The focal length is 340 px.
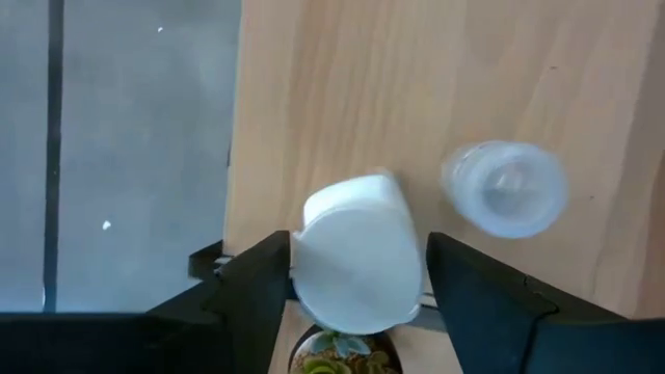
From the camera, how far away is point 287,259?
97 millimetres

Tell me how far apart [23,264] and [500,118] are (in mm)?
1791

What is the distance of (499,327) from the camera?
6.9 cm

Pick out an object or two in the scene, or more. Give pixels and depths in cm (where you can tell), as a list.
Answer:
- white bottle (357, 264): 9.4 cm
- clear bottle (507, 189)
- shelf (436, 84): 16.5 cm

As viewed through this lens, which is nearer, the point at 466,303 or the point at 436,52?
the point at 466,303

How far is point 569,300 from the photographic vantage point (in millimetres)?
64

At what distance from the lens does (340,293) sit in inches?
3.79

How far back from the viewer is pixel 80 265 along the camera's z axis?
1273 mm

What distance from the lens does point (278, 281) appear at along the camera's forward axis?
8.9 centimetres

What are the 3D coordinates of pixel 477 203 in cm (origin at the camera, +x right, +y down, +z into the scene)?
(4.7, 0.4, 11.2)

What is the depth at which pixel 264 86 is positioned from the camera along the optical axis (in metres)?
0.184

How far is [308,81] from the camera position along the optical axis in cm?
17.8

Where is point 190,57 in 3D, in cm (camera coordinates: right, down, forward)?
(-46.9, -43.1, 108.6)

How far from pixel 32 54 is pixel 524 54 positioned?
1.648 metres

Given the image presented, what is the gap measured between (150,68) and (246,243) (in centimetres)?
117.1

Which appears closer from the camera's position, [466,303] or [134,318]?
[134,318]

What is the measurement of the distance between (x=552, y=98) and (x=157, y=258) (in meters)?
1.307

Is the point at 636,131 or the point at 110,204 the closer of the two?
the point at 636,131
